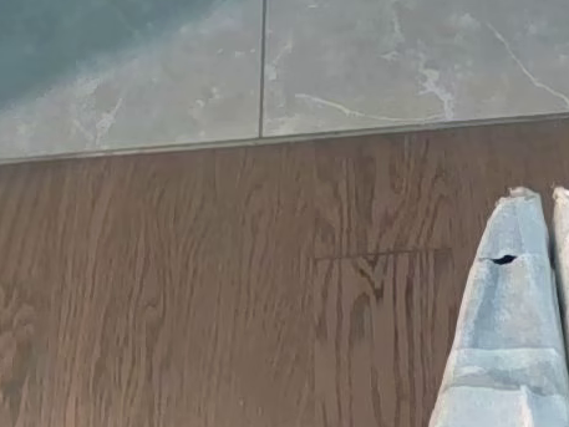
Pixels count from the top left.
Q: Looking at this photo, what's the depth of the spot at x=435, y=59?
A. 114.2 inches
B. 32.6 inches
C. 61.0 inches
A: B
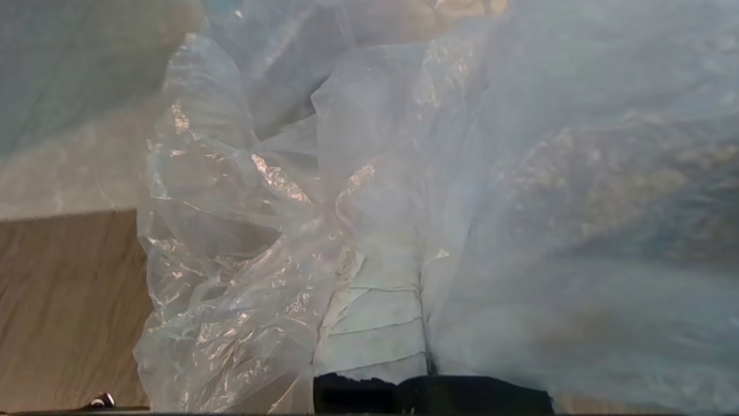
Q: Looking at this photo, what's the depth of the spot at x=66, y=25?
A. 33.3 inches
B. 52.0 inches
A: B
